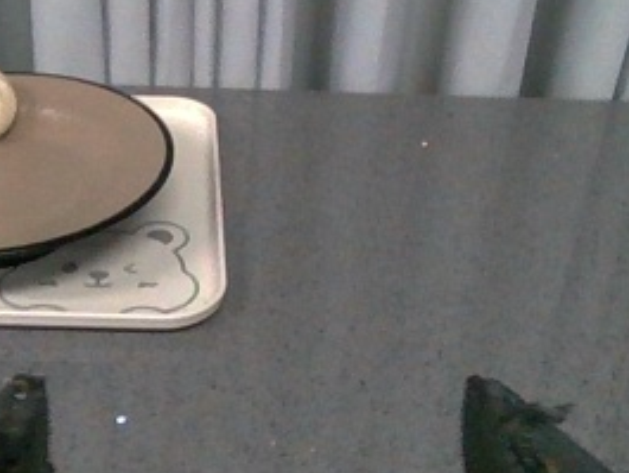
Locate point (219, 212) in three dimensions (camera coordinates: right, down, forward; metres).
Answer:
(-0.059, -0.014, 0.577)

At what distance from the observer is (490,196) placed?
0.645m

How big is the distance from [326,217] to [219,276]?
0.100 meters

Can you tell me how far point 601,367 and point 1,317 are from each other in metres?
0.302

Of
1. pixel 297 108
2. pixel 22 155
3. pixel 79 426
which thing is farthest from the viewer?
pixel 297 108

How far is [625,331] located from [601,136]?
25.0 centimetres

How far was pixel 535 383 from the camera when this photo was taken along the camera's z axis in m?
0.482

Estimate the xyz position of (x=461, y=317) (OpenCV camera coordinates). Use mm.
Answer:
(76, 43, 525)

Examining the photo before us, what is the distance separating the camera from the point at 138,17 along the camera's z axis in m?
0.705

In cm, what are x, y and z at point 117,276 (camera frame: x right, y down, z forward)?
(-11.0, 2.3, 52.1)

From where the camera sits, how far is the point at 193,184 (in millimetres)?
616

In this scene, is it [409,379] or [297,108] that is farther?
[297,108]

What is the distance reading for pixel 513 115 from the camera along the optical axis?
0.765m

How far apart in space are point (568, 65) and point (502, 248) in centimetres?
26.0

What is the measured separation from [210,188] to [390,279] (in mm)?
139

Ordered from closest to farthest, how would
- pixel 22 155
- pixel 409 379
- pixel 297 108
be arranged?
pixel 409 379
pixel 22 155
pixel 297 108

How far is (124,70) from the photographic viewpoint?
2.396ft

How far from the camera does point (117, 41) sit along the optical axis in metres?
0.716

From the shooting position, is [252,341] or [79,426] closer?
[79,426]

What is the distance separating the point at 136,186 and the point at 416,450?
0.716 ft

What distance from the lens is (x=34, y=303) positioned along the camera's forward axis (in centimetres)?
49.2

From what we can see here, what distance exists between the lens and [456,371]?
0.483 metres
